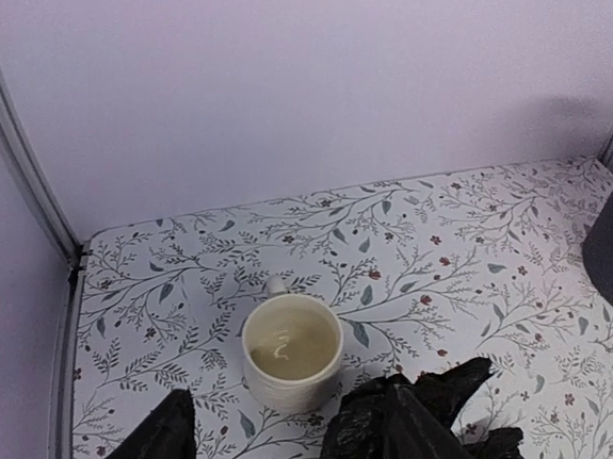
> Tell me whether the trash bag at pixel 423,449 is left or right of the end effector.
Right
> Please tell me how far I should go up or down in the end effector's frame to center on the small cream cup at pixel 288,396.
Down: 18 centimetres
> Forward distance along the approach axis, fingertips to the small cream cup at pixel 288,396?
14 centimetres
